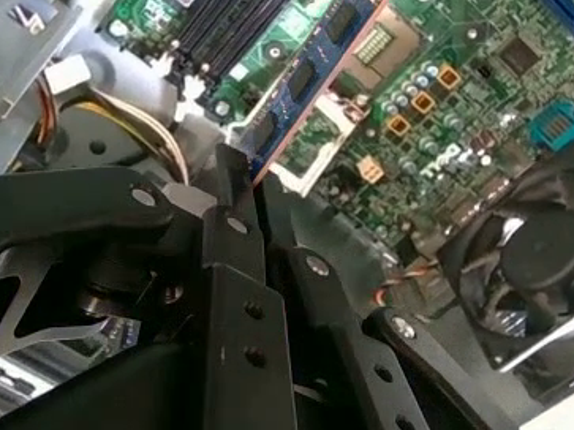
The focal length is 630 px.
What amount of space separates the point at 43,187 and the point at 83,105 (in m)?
0.263

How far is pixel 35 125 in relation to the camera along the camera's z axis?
12.09 inches

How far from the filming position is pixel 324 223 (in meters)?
0.389

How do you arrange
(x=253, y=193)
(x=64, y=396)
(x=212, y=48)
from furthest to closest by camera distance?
(x=212, y=48) → (x=253, y=193) → (x=64, y=396)

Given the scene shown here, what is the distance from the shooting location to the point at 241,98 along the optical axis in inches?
13.71

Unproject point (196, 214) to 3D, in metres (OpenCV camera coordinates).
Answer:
(-0.017, 0.000, 0.119)

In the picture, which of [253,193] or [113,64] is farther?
[113,64]

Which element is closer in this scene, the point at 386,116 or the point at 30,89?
the point at 30,89

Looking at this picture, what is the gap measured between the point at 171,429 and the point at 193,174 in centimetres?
31.3

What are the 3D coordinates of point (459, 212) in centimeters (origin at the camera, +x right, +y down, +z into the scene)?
(10.6, -0.2, 40.5)

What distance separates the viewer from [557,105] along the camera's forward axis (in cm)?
37.0

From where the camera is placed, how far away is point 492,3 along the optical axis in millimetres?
339

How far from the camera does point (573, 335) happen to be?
27.7 centimetres

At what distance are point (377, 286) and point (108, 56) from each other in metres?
0.202

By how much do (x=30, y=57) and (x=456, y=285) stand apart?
0.768 feet

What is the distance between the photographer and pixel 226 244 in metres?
0.108

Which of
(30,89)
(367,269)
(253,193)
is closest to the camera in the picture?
(253,193)

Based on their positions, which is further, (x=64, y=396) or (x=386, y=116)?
(x=386, y=116)

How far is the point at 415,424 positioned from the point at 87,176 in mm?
65

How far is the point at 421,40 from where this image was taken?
343 millimetres

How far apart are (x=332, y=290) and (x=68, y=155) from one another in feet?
0.984

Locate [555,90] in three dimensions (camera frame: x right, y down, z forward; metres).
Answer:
(0.151, -0.070, 0.370)

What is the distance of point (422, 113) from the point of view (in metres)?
0.363
